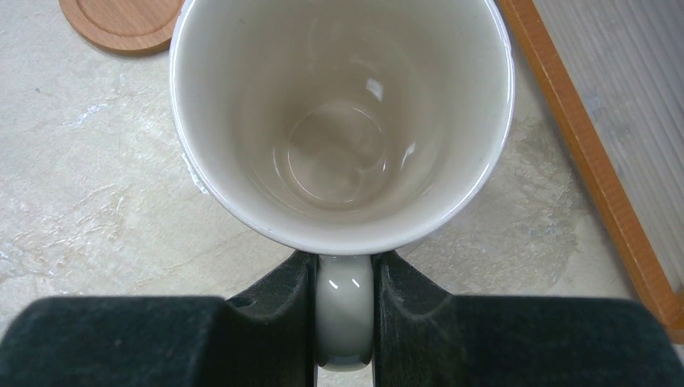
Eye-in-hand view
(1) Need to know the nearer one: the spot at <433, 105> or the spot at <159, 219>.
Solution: The spot at <433, 105>
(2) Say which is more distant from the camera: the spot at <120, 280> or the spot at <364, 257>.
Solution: The spot at <120, 280>
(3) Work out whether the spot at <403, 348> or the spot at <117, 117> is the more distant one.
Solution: The spot at <117, 117>
